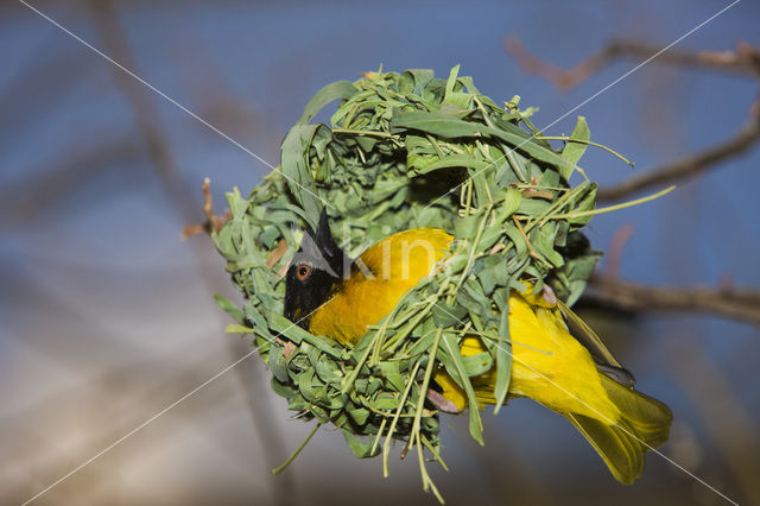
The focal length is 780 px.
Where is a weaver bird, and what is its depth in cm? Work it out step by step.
Location: (531, 334)
Opposite edges: (299, 252), (666, 430)
Apparent size = √((666 − 299)² + (430 − 252)²) = 408 px
Physical size ≈ 13.4 cm
Depth = focal length × physical size / apparent size = 780 × 13.4 / 408 = 25.6 cm
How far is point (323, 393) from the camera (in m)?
0.243
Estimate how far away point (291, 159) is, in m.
0.242
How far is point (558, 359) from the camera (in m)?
0.248
